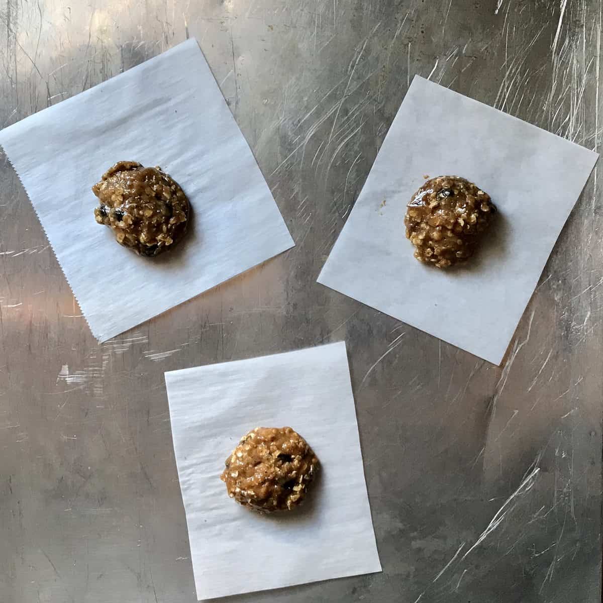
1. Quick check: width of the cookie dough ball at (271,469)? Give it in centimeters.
4.9 centimeters
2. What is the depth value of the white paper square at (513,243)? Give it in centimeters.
45.9 centimeters
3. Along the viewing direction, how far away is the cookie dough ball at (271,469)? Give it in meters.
0.447 meters
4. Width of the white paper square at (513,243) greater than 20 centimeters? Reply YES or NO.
NO
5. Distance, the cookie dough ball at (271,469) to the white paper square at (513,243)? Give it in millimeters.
177 millimeters
